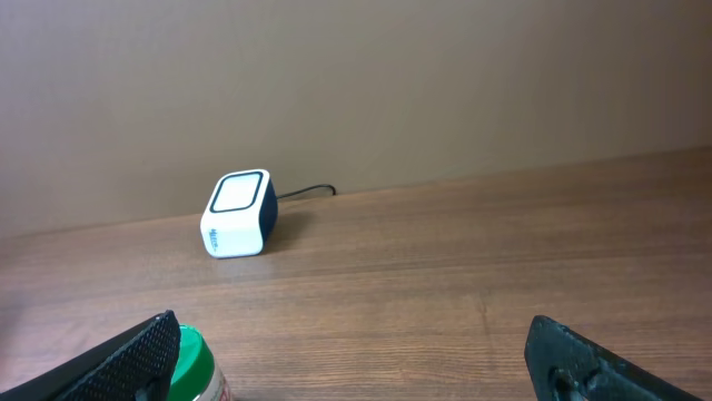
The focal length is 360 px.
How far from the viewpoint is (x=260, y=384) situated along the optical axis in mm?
313

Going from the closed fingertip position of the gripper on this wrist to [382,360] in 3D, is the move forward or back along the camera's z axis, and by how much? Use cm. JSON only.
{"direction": "forward", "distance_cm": 21.7}

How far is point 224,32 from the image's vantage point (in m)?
0.55

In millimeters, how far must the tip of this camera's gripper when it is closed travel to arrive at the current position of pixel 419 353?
245

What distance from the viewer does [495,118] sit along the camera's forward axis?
566 millimetres

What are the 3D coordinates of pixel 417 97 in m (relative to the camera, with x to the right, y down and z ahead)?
(0.101, -0.159, 0.563)

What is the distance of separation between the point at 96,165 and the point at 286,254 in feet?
1.48

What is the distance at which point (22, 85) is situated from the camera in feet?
2.02

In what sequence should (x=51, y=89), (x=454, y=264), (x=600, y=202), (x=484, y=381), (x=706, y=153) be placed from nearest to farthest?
(x=484, y=381) → (x=454, y=264) → (x=600, y=202) → (x=706, y=153) → (x=51, y=89)

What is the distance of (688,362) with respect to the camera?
0.852ft

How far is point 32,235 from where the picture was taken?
2.497 ft

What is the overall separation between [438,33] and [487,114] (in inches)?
5.68

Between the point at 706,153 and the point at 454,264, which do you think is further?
the point at 706,153

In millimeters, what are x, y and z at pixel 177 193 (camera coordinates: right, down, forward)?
(-334, -11, 685)

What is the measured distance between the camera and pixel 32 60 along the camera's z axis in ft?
1.95

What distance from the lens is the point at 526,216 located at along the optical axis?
47.1 cm

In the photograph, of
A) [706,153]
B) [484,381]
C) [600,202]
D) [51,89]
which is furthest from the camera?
[51,89]

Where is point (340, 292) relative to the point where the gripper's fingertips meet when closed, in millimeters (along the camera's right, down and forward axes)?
(-13, 70, 310)

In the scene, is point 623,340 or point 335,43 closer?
point 623,340

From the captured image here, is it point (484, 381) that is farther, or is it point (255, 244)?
point (255, 244)

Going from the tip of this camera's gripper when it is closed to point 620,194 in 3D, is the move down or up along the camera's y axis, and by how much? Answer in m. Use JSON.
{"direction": "up", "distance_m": 0.041}

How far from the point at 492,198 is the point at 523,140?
0.12 meters

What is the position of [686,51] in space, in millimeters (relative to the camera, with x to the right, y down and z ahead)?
(465, -205, 498)

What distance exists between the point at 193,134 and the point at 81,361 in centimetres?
62.3

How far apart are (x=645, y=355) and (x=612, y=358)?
0.28m

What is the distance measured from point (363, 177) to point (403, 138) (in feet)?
0.32

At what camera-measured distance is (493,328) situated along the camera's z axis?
320mm
